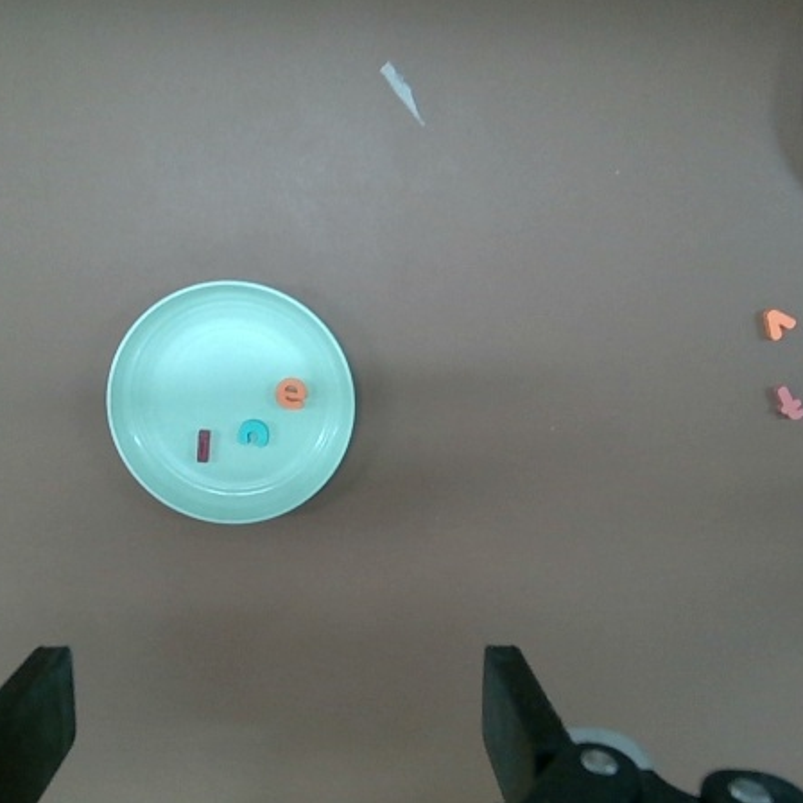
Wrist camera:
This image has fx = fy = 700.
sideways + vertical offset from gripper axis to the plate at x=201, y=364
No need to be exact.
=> Move 0.09 m left and 0.05 m up.
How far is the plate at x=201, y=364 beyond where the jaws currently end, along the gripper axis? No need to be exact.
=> About 0.41 m.
